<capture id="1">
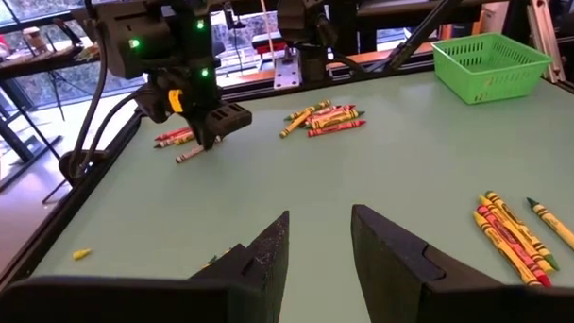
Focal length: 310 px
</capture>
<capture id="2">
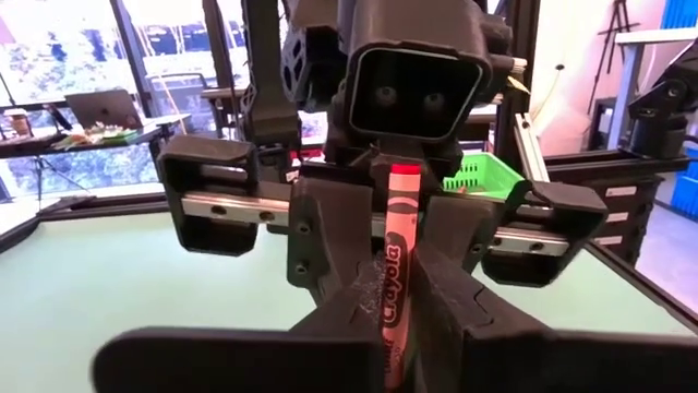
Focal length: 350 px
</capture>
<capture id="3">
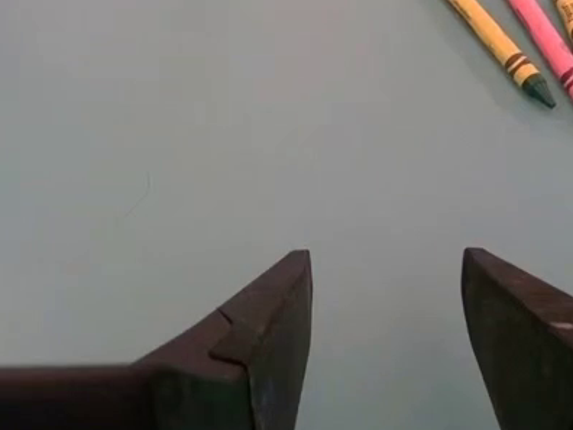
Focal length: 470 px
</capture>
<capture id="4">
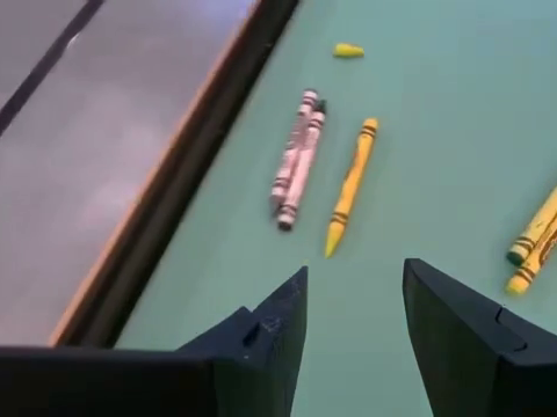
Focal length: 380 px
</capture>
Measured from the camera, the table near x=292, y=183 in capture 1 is 39 centimeters away.
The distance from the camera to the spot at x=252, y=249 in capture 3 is 15 centimeters.
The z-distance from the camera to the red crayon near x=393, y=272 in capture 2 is 9 centimeters.
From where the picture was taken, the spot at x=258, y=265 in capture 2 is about 39 centimeters away.
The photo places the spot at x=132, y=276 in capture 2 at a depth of 39 centimeters.
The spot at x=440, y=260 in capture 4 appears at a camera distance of 20 centimeters.
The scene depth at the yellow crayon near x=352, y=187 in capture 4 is 22 centimeters.
